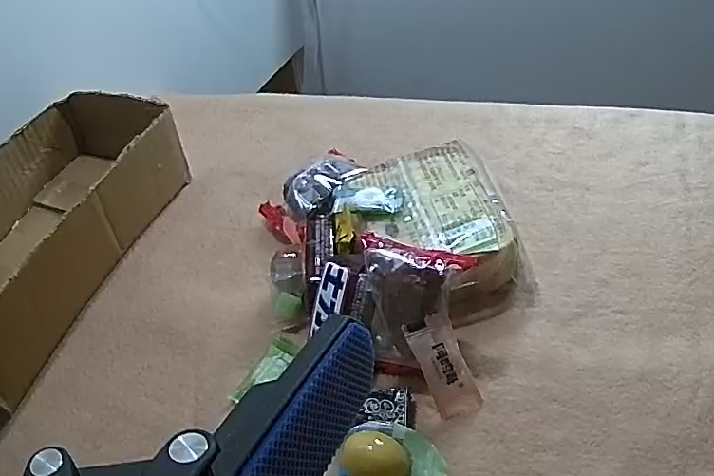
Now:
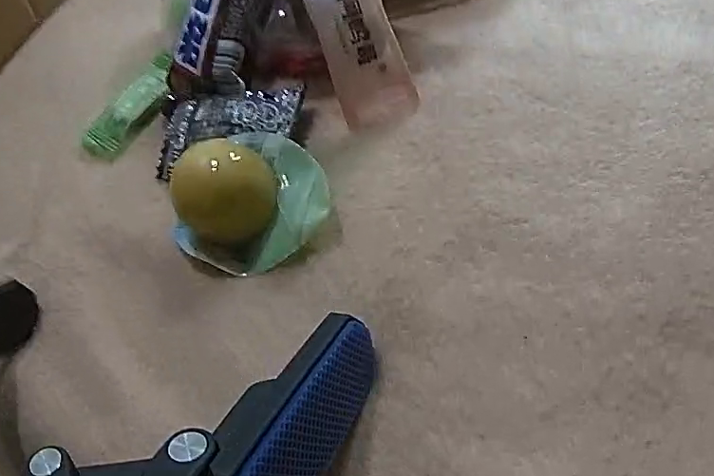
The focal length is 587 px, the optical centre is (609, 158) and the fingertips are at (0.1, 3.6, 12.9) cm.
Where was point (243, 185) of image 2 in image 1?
[387, 458]
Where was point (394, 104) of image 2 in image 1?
[469, 405]
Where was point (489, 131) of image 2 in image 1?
[529, 424]
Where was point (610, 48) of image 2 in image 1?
[595, 362]
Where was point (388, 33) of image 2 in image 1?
[462, 362]
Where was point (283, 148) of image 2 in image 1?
[406, 434]
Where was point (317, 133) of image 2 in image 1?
[420, 418]
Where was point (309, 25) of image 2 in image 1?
[407, 352]
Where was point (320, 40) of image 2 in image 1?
[420, 365]
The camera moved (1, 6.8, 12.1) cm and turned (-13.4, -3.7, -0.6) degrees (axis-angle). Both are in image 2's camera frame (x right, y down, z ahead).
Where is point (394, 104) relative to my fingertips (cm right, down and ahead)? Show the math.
Same point in image 1: (469, 405)
Lens distortion: too large to triangulate
Estimated depth ≈ 15.6 cm
Right of the camera ≈ -6.0 cm
Down from the camera ≈ -1.5 cm
From the fingertips = (right, down, depth) - fingertips = (-6.0, -1.5, 15.6) - (0.1, 3.6, 12.9) = (-6.1, -5.1, 2.7) cm
Between the fingers? no
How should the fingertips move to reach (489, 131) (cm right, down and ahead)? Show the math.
Same point in image 1: (529, 424)
Lens distortion: too large to triangulate
Estimated depth ≈ 15.2 cm
Right of the camera = (x - centre x) · depth / focal length = (489 - 609) · 15.2 / 587 = -3.1 cm
Down from the camera = (y - centre y) · depth / focal length = (131 - 158) · 15.2 / 587 = -0.7 cm
From the fingertips = (right, down, depth) - fingertips = (-3.1, -0.7, 15.2) - (0.1, 3.6, 12.9) = (-3.2, -4.3, 2.3) cm
Between the fingers? no
